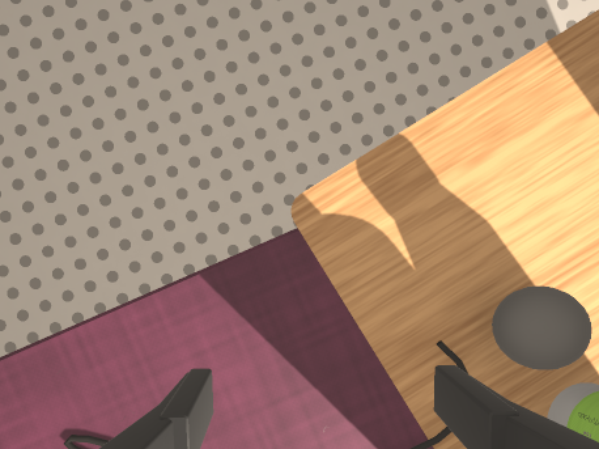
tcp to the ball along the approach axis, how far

Looks like 5.0 cm.

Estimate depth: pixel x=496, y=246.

Estimated at 23.3 cm.

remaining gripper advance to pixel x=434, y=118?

It's 9.9 cm.

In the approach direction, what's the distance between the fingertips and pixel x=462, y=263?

Something like 9.2 cm.

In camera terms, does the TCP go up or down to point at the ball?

Shift up, then it points at the ball.

